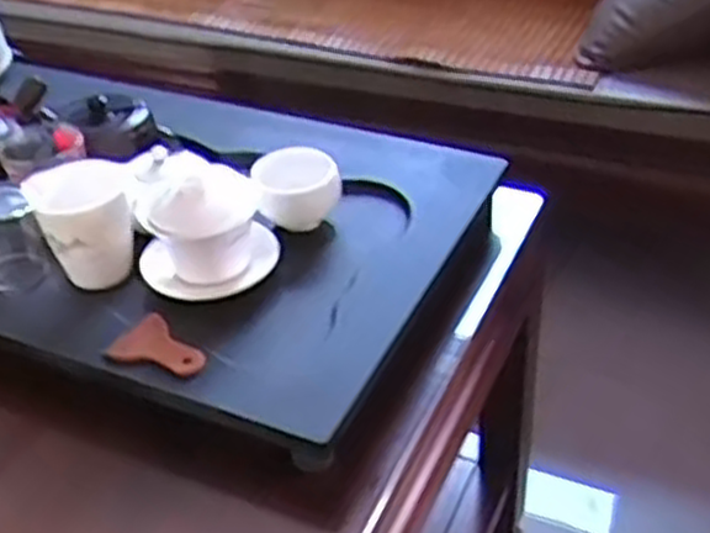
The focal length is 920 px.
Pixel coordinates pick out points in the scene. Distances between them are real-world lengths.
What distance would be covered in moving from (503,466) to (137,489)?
0.52 metres

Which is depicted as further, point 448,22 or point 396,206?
point 448,22

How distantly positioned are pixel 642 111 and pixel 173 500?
885 millimetres

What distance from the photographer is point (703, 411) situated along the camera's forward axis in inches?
50.47

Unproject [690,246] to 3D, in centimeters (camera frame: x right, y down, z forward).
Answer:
(54.2, -3.3, 146.0)

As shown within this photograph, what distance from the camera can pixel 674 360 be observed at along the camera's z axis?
4.187ft

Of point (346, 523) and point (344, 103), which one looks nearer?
point (346, 523)

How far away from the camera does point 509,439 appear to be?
3.604 feet

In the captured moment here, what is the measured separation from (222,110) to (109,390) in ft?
1.16

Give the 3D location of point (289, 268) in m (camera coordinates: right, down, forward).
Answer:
(-0.055, 0.002, 0.767)

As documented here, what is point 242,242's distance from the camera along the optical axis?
739mm

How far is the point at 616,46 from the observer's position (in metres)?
1.31

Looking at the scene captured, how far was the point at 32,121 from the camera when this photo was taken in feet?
2.99

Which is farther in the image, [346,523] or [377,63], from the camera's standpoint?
[377,63]

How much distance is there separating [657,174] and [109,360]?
2.985ft

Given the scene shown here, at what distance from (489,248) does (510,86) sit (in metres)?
0.46

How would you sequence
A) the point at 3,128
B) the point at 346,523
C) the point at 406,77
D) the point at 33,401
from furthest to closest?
1. the point at 406,77
2. the point at 3,128
3. the point at 33,401
4. the point at 346,523

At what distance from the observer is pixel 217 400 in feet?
2.12

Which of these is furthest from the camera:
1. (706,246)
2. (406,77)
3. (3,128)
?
(706,246)

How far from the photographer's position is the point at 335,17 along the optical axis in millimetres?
1494

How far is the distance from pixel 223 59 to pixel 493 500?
29.28 inches

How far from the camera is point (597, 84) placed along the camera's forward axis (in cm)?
126.8

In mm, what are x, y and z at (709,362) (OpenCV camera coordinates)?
(506, 137, 1292)
